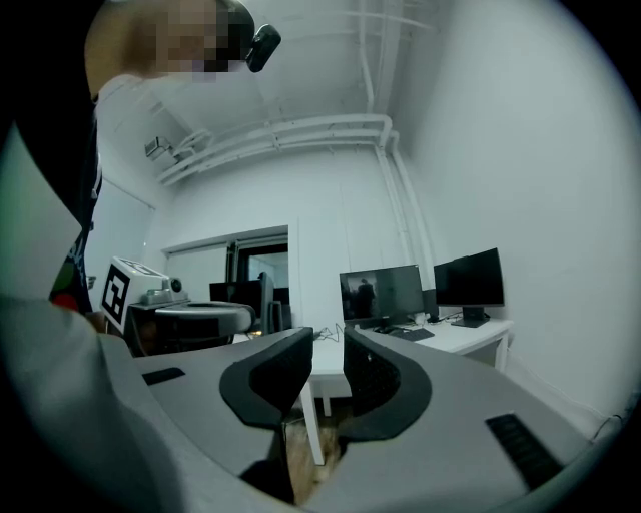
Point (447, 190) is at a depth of 1.10 meters.
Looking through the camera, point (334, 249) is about 1.39 meters away.
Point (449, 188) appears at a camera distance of 1.08 meters.
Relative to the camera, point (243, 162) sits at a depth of 1.81 meters.
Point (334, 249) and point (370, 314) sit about 0.64 meters from each other.
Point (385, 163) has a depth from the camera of 1.52 meters.
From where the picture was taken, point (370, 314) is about 1.02 meters away.
